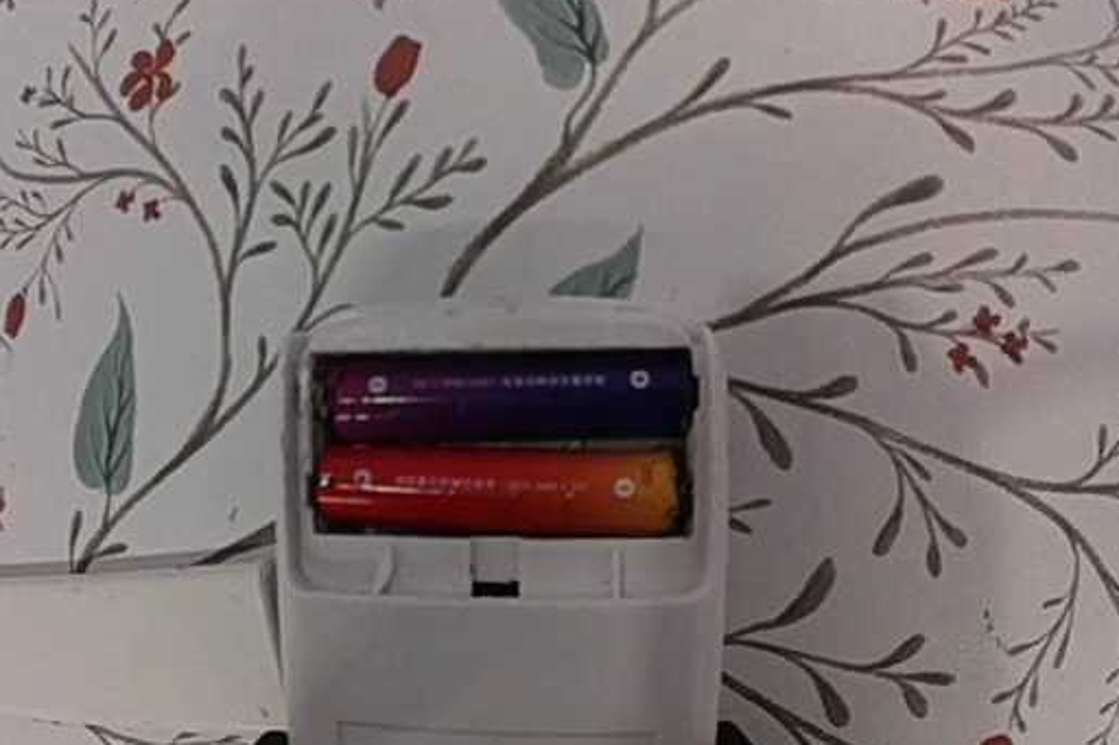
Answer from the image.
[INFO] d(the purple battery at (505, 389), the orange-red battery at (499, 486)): 11 mm.
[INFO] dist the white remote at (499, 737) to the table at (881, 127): 93 mm.
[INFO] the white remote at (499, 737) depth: 79 mm.
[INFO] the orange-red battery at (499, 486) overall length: 42 mm.
